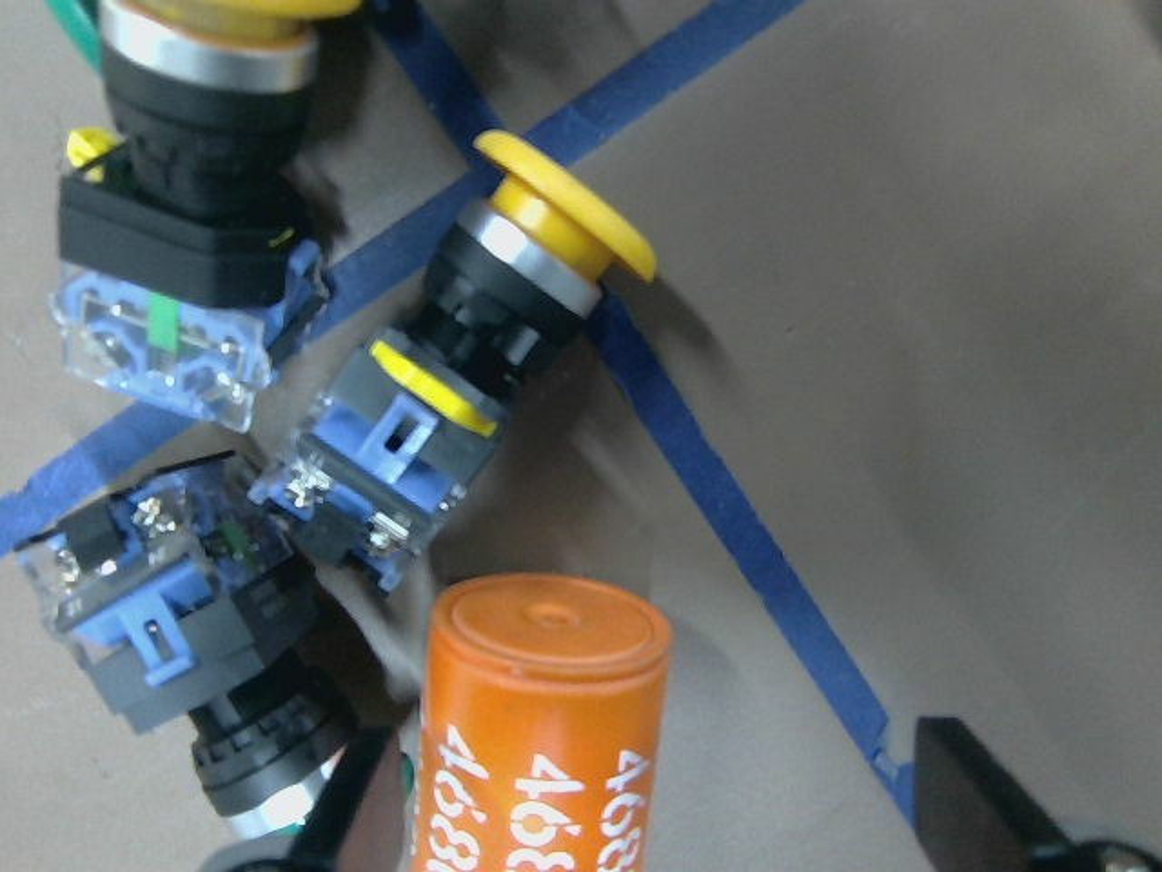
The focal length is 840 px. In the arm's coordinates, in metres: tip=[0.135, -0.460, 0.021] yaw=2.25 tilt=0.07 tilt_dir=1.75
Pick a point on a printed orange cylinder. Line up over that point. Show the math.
Printed orange cylinder: at (545, 727)
Going straight down, the gripper lands at: (651, 741)
Error right in the picture ≈ -0.020 m
Error up in the picture ≈ 0.015 m
Picture right, in the arm's axes = (cos(yaw), sin(yaw)) = (cos(2.25), sin(2.25)) = (-0.628, 0.778)
Picture up, in the arm's axes = (-sin(yaw), cos(yaw)) = (-0.778, -0.628)
Move = error right * picture right + error up * picture up = -0.020 * (-0.628, 0.778) + 0.015 * (-0.778, -0.628) = (0.001, -0.025) m
Target = tip + move = (0.135, -0.460) + (0.001, -0.025) = (0.136, -0.485) m
Length of the move = sqrt(0.001^2 + (-0.025)^2) = 0.025 m
Lined up before the move (within 0.02 m)? 0.025 >= 0.02, so no
